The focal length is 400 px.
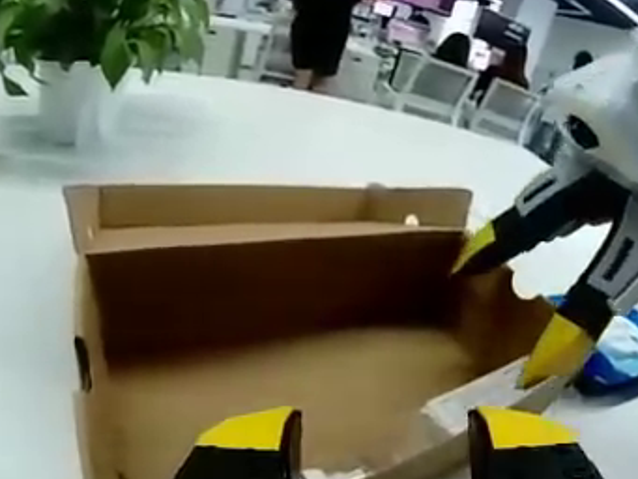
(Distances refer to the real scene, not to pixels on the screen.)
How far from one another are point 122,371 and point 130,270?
7.6cm

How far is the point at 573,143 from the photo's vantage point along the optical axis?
6.93 inches

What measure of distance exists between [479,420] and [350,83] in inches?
125.85

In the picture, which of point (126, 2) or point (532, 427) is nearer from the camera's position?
point (532, 427)

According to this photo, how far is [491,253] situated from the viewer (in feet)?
0.823

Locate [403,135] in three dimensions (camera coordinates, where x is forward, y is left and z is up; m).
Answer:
(0.883, -0.192, 0.243)

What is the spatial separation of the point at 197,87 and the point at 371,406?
33.93 inches

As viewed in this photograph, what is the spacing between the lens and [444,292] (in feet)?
1.096

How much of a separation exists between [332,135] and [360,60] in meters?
2.530

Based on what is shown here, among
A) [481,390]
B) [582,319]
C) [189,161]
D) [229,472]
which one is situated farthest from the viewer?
[189,161]

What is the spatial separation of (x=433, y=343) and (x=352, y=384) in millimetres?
89

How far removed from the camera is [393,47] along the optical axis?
3.150 metres

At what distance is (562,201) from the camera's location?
215mm

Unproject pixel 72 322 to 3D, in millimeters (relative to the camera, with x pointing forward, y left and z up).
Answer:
(257, 193, -62)

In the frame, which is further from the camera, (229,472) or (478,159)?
(478,159)

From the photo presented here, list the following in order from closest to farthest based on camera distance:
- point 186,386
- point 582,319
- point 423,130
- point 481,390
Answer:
point 582,319 → point 481,390 → point 186,386 → point 423,130

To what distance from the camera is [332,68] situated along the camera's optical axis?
2.783 metres

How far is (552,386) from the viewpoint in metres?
0.199

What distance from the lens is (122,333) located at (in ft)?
0.759

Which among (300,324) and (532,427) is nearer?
(532,427)

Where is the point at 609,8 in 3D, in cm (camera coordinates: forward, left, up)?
(394.7, -414.1, 354.0)

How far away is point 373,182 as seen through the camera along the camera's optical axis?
0.597m

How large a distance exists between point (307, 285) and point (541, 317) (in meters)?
0.172
